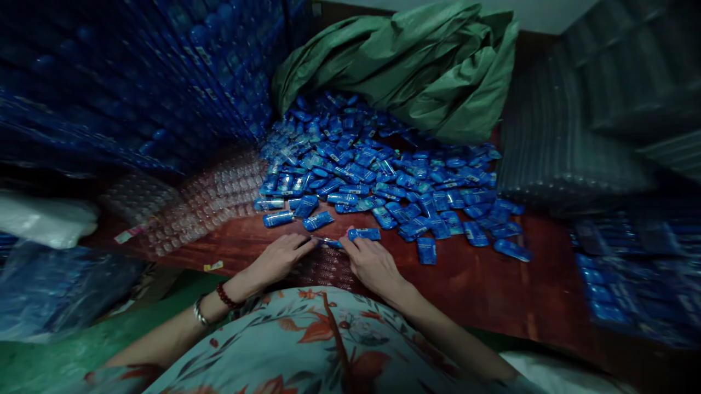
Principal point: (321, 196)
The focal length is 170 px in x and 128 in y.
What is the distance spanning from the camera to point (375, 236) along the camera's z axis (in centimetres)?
38.0

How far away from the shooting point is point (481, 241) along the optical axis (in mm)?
385

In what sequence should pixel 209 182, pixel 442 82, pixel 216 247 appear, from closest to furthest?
pixel 442 82, pixel 216 247, pixel 209 182

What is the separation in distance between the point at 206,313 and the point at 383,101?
1.986ft

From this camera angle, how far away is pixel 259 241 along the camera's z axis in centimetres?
38.5

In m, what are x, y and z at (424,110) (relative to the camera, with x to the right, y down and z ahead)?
(0.209, -0.230, 0.349)

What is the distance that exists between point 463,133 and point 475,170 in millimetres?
148

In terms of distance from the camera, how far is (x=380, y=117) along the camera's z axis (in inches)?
19.62

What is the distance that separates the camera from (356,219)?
409 millimetres

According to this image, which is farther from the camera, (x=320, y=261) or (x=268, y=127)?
(x=268, y=127)

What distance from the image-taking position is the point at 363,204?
1.311 feet

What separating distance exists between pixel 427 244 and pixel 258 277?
0.344 metres

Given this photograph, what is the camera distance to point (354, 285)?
1.142 ft

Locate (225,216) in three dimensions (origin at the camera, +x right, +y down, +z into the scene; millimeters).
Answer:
(-216, 63, 389)

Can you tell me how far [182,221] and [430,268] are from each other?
0.561m

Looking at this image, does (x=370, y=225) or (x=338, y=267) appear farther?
(x=370, y=225)

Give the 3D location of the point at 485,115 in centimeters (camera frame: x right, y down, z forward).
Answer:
(30.0, -19.5, 31.5)

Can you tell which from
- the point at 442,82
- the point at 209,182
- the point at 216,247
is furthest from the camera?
the point at 209,182

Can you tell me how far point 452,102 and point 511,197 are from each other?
13.76 inches

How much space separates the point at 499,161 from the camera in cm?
46.8

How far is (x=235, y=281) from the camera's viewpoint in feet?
0.880

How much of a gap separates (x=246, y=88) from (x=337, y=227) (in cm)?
42.5

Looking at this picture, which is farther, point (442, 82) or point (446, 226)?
point (446, 226)
